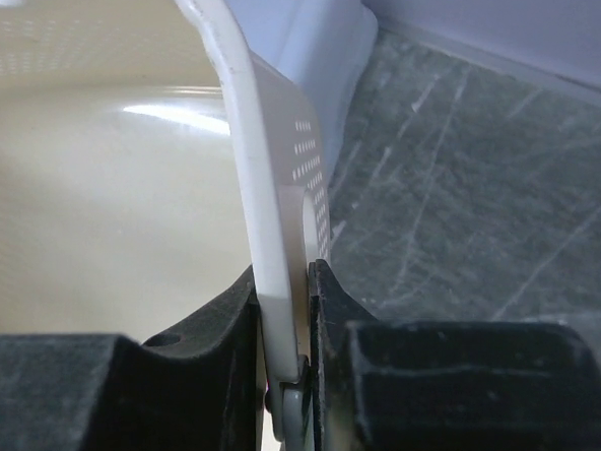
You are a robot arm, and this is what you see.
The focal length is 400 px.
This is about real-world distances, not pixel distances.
Judging from the image, how far is the spot at pixel [519, 21] from the spot at pixel [403, 275]? -> Approx. 0.326 metres.
Judging from the image, how far is the spot at pixel [445, 57] from the spot at pixel [146, 178]? -> Approx. 0.450 metres.
Judging from the image, how far is the spot at pixel [569, 263] from the spot at pixel [436, 194]? -> Approx. 0.161 metres.
Give me the range from the camera to the spot at pixel [436, 194]. -> Approx. 0.482 metres.
Work out how far the spot at pixel [445, 57] is from the camera's viewpoint. -> Approx. 0.531 metres.
Given 0.4 metres, is the spot at pixel [146, 178] nearer the camera than that? Return a boolean. -> True
What's the camera's distance to the spot at pixel [569, 263]? -> Approx. 0.429 metres.
Next: the spot at pixel [372, 73] or the spot at pixel [403, 275], which is closer to the camera? -> The spot at pixel [403, 275].
